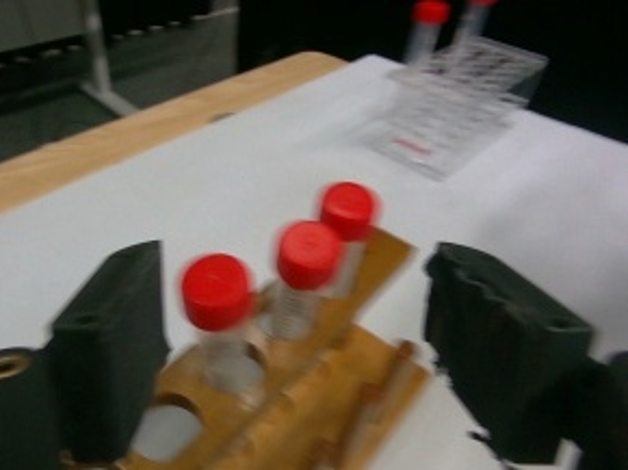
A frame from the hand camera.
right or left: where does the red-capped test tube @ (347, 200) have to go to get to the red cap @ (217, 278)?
Left

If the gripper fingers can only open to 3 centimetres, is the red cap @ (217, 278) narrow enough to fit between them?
Yes

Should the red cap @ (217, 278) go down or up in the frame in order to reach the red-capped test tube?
Up

